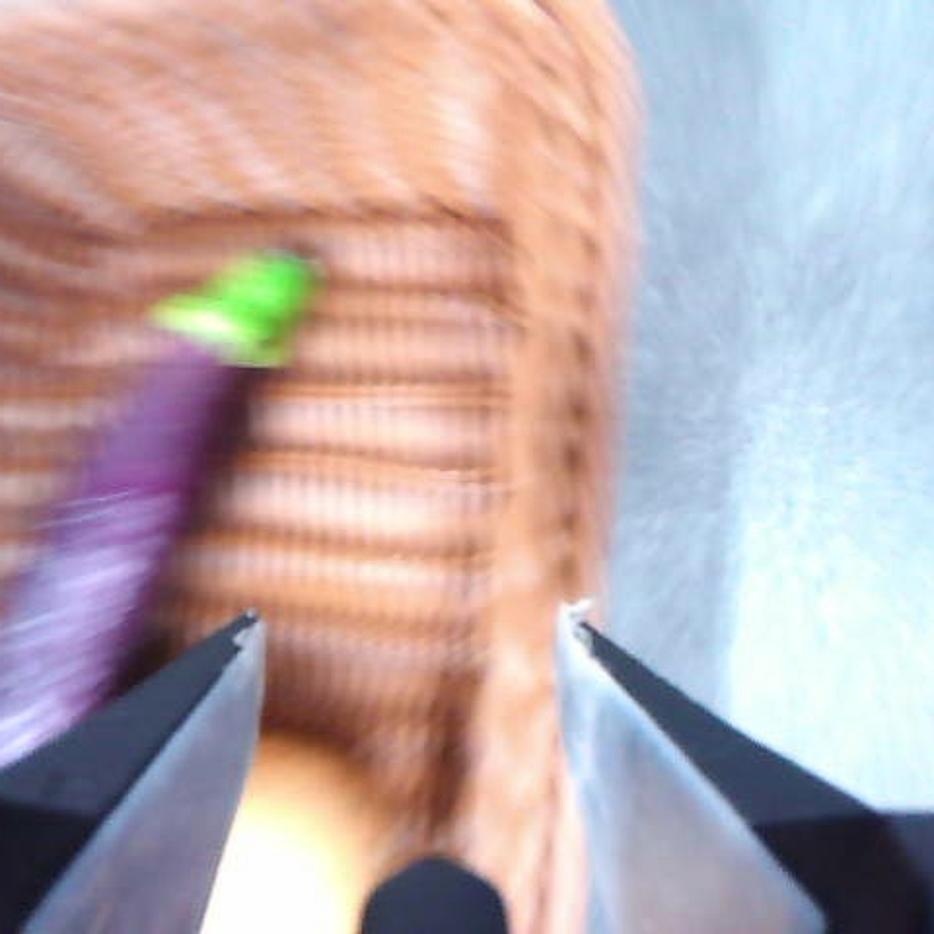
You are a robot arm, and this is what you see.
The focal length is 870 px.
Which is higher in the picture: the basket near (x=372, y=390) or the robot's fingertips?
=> The basket near (x=372, y=390).
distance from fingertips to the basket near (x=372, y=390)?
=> 11.5cm.
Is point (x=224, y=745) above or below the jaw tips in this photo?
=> Below.
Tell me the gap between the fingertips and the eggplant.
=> 10.8cm.
